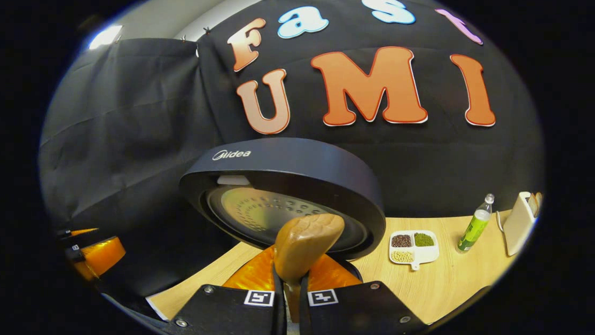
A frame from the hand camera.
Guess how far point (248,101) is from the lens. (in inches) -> 27.7 inches
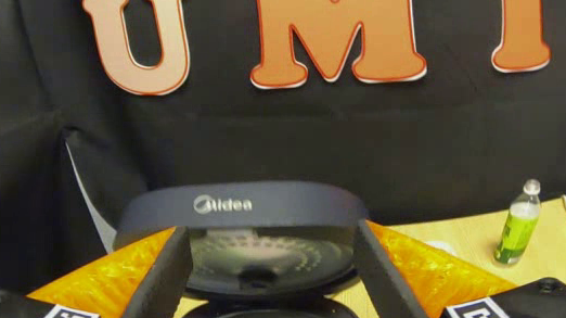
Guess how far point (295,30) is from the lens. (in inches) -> 24.8 inches
